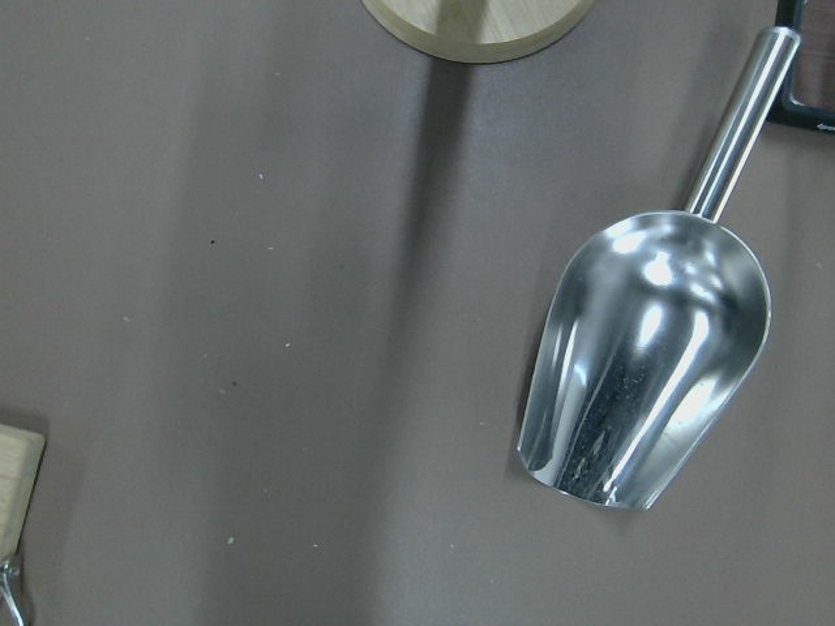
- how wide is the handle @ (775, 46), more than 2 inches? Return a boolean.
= False
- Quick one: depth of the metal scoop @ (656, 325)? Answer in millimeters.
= 293
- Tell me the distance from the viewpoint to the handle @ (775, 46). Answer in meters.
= 0.283
